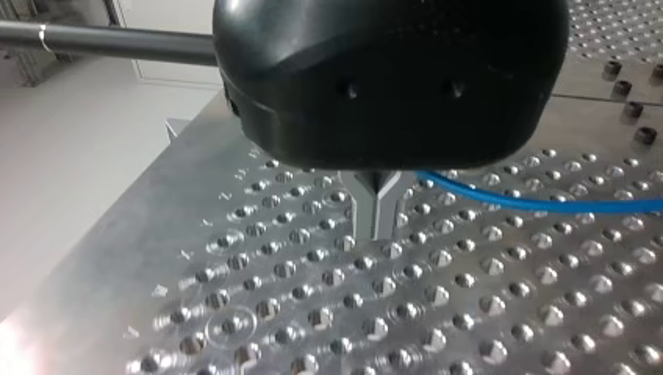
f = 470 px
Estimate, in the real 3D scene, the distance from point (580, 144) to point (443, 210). 99 millimeters
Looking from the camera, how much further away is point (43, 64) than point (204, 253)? 1731 millimeters
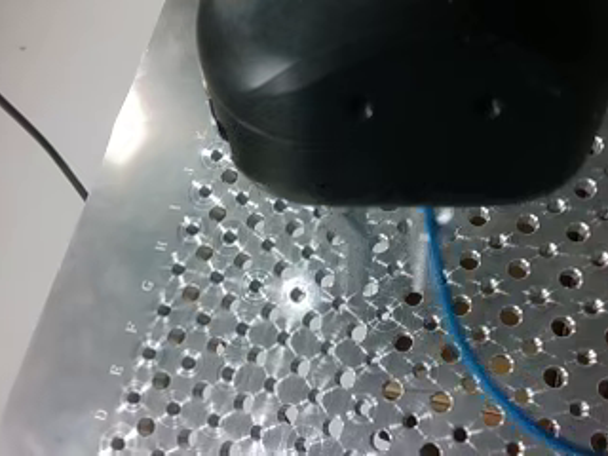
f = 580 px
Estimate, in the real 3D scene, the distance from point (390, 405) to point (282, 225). 95 millimeters
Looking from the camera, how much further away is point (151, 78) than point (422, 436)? 96 millimeters
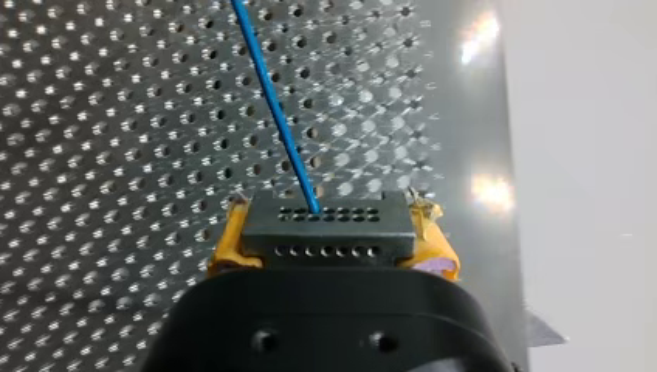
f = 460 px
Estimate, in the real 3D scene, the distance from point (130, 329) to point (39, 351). 67 millimeters
